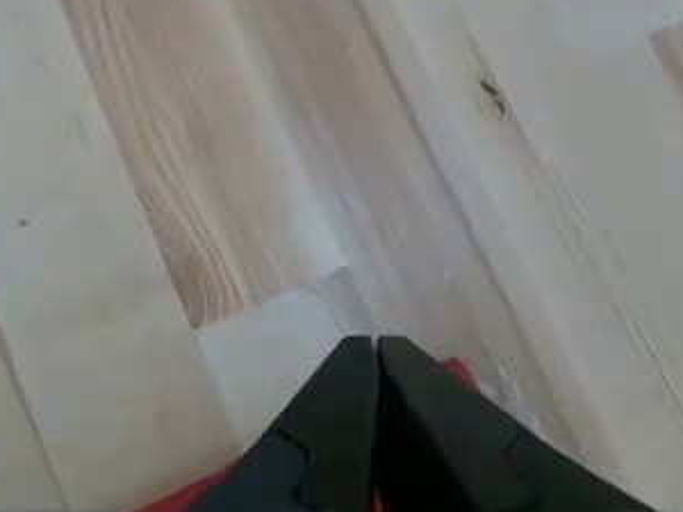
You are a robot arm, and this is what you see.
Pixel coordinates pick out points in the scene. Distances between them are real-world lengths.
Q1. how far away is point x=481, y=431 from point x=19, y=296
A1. Approximately 14.2 cm

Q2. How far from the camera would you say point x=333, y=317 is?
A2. Approximately 19.1 cm

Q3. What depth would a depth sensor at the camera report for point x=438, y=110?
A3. Approximately 20.7 cm

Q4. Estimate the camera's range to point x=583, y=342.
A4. Approximately 19.8 cm

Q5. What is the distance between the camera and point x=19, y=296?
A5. Approximately 18.2 cm

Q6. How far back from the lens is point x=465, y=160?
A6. Approximately 20.5 cm

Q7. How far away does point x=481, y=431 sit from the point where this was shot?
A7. Approximately 7.6 cm

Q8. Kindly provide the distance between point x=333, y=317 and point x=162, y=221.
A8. Approximately 5.0 cm

